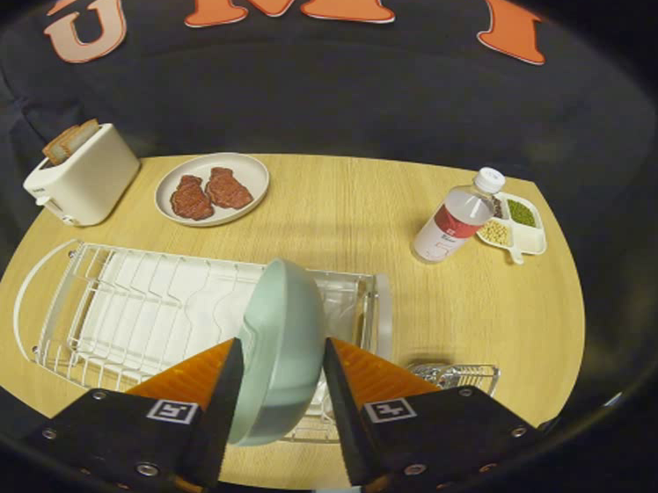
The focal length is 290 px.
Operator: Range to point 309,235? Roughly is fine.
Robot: 407 mm
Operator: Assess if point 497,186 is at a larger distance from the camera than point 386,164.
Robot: nope
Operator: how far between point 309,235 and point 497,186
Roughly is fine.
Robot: 259 mm
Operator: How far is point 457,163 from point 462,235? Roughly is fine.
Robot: 287 mm
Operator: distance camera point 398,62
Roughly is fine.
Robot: 347 mm
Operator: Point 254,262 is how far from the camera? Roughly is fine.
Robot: 374 mm
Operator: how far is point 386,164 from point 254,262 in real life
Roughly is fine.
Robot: 309 mm
